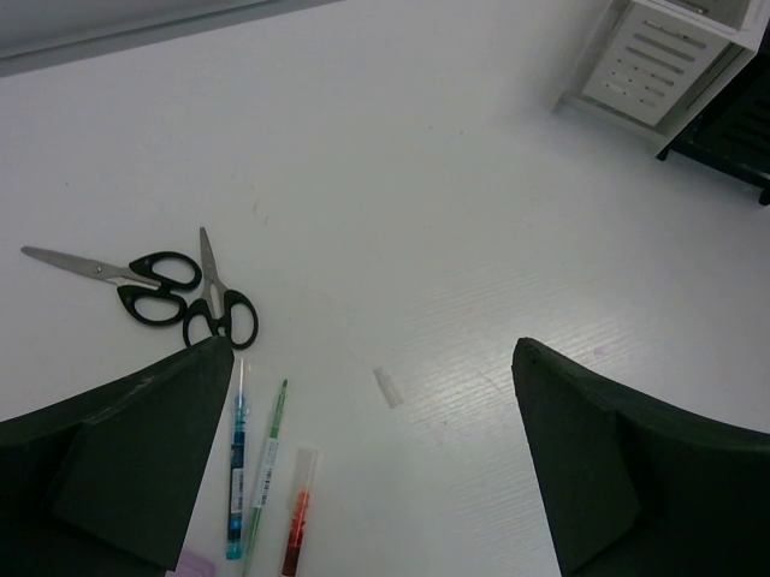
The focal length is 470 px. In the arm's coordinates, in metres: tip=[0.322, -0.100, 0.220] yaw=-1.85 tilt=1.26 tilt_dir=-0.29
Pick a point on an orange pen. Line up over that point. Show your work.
Orange pen: pixel (308, 459)
Spot straight below the gripper: (374, 422)
Gap right in the picture ≈ -0.049 m
Gap up in the picture ≈ -0.026 m
Picture right, in the arm's axes = (cos(yaw), sin(yaw)) = (cos(-1.85), sin(-1.85)) = (-0.276, -0.961)
Picture up, in the arm's axes = (-sin(yaw), cos(yaw)) = (0.961, -0.276)
Move = gap right × picture right + gap up × picture up = -0.049 × (-0.276, -0.961) + (-0.026) × (0.961, -0.276) = (-0.011, 0.054) m
New position = tip + move = (0.322, -0.100) + (-0.011, 0.054) = (0.311, -0.046) m
Length of the move = √((-0.011)² + 0.054²) = 0.055 m
Already lined up (within 0.02 m)? 0.055 ≥ 0.02, so no
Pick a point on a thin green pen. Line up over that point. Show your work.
Thin green pen: pixel (271, 450)
Spot straight below the gripper: (374, 422)
Gap right in the picture ≈ -0.076 m
Gap up in the picture ≈ -0.020 m
Picture right, in the arm's axes = (cos(yaw), sin(yaw)) = (cos(-1.85), sin(-1.85)) = (-0.276, -0.961)
Picture up, in the arm's axes = (-sin(yaw), cos(yaw)) = (0.961, -0.276)
Move = gap right × picture right + gap up × picture up = -0.076 × (-0.276, -0.961) + (-0.020) × (0.961, -0.276) = (0.002, 0.079) m
New position = tip + move = (0.322, -0.100) + (0.002, 0.079) = (0.324, -0.021) m
Length of the move = √(0.002² + 0.079²) = 0.079 m
Already lined up (within 0.02 m)? 0.079 ≥ 0.02, so no
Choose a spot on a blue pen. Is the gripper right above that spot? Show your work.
Blue pen: pixel (234, 553)
Spot straight below the gripper: (374, 422)
Gap right in the picture ≈ -0.096 m
Gap up in the picture ≈ -0.088 m
Picture right, in the arm's axes = (cos(yaw), sin(yaw)) = (cos(-1.85), sin(-1.85)) = (-0.276, -0.961)
Picture up, in the arm's axes = (-sin(yaw), cos(yaw)) = (0.961, -0.276)
Move = gap right × picture right + gap up × picture up = -0.096 × (-0.276, -0.961) + (-0.088) × (0.961, -0.276) = (-0.058, 0.117) m
New position = tip + move = (0.322, -0.100) + (-0.058, 0.117) = (0.264, 0.017) m
Length of the move = √((-0.058)² + 0.117²) = 0.131 m
Lined up (within 0.02 m)? 0.131 ≥ 0.02, so no
